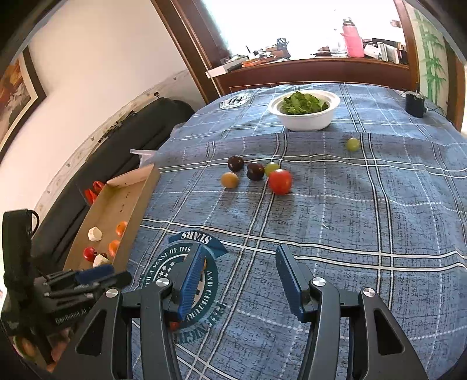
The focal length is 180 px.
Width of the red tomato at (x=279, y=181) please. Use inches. Somewhere near 1.2in.
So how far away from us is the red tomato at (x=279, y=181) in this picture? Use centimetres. Roughly 22.7cm from the viewpoint.
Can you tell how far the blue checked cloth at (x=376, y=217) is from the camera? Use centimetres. Approximately 16.2cm.
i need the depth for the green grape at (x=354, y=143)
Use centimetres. Roughly 23.4cm from the viewpoint.
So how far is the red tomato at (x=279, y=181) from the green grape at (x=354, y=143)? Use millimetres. They're about 149mm apart.
